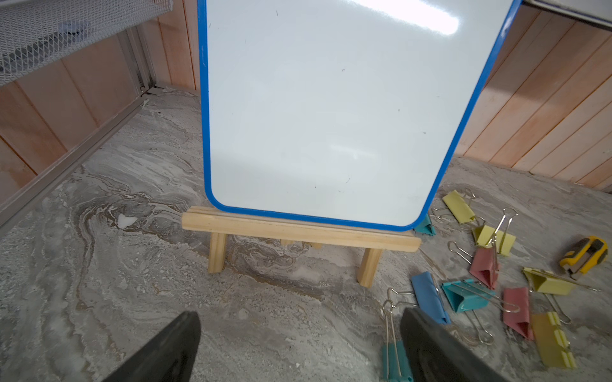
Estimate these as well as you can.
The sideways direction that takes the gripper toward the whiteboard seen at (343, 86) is right.
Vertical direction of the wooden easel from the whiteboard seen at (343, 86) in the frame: down
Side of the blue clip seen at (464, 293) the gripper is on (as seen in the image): left
